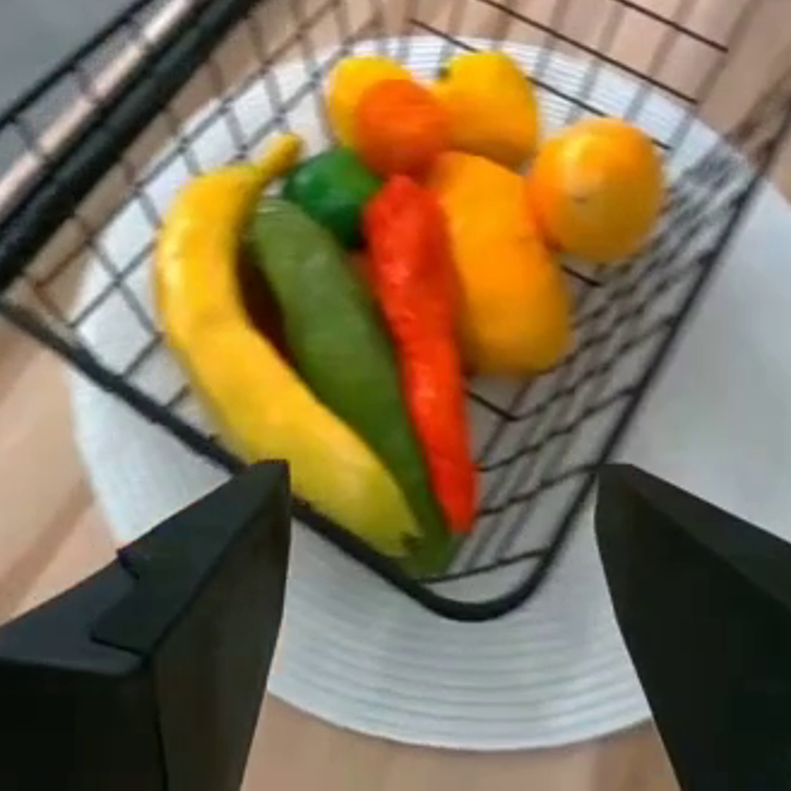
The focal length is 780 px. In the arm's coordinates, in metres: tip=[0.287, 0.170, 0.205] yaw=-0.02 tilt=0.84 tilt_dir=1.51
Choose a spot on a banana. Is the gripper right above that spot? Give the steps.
Banana: at (258, 359)
Spot straight below the gripper: (391, 676)
Error right in the picture ≈ -0.054 m
Error up in the picture ≈ 0.109 m
Picture right, in the arm's axes = (cos(yaw), sin(yaw)) = (cos(-0.02), sin(-0.02)) = (1.000, -0.020)
Picture up, in the arm's axes = (-sin(yaw), cos(yaw)) = (0.020, 1.000)
Move = error right × picture right + error up × picture up = -0.054 × (1.000, -0.020) + 0.109 × (0.020, 1.000) = (-0.052, 0.110) m
Target = tip + move = (0.287, 0.170) + (-0.052, 0.110) = (0.235, 0.280) m
Length of the move = √((-0.052)² + 0.110²) = 0.122 m
Lined up (within 0.02 m)? 0.122 ≥ 0.02, so no
